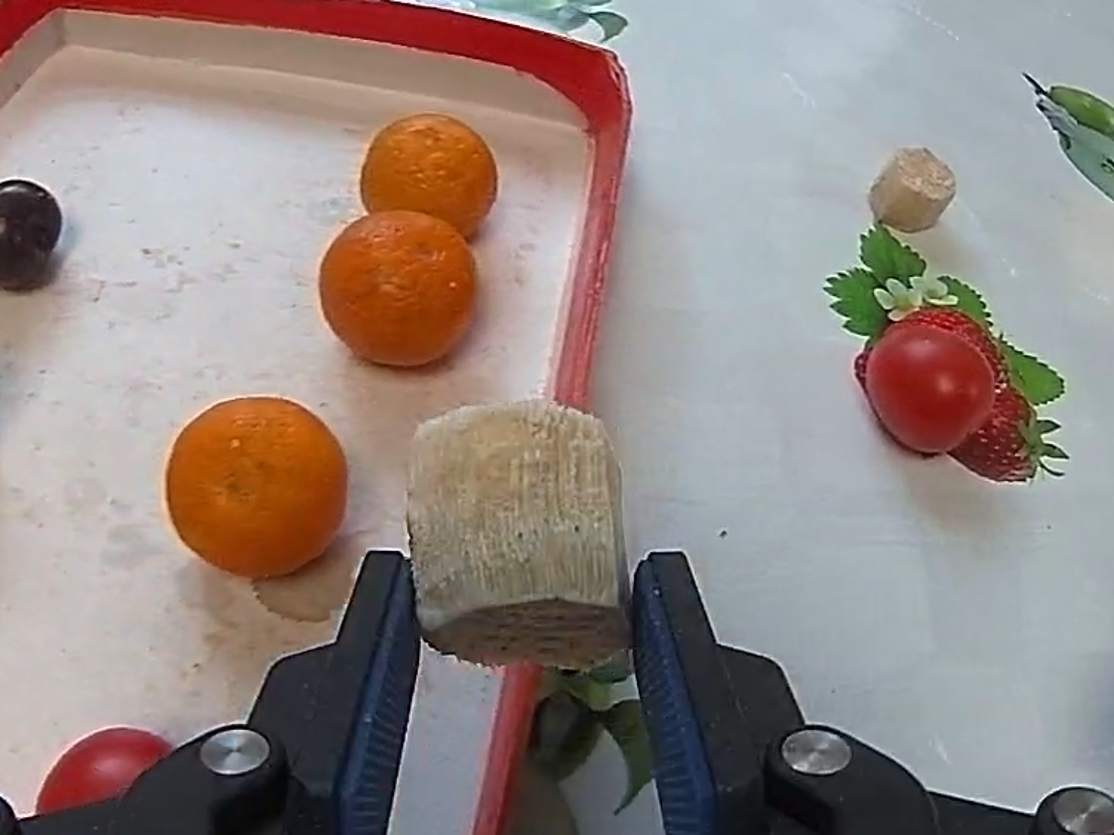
Would the oranges mostly fit inside a crop of the image's left half?
A) yes B) no
A)
Going sideways from the left border of the picture to the tomato seen at (926, 384), would the path cross the oranges's horizontal position?
A) yes B) no
A)
If this photo were cut into a left photo and a right photo, which one, left or right, would the tomato seen at (926, 384) mostly fit into?
A) right B) left
A)
